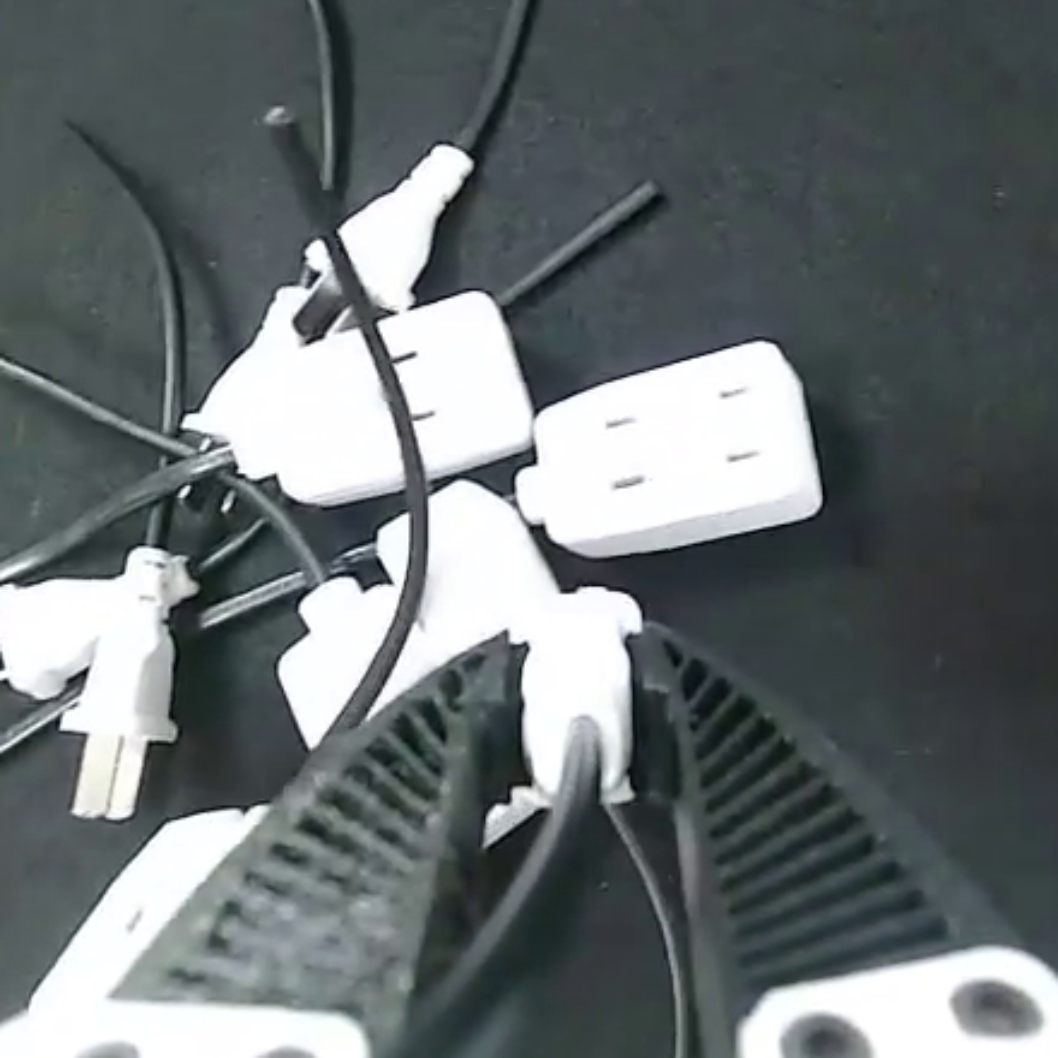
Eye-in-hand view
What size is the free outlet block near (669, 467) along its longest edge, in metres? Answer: about 0.053 m
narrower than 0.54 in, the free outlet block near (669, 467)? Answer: no
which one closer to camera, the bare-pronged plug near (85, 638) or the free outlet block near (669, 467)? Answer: the free outlet block
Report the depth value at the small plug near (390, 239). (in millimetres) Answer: about 231 mm
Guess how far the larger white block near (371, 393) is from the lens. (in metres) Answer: about 0.205 m
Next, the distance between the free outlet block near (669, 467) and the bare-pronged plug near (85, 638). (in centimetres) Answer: about 12.9 cm
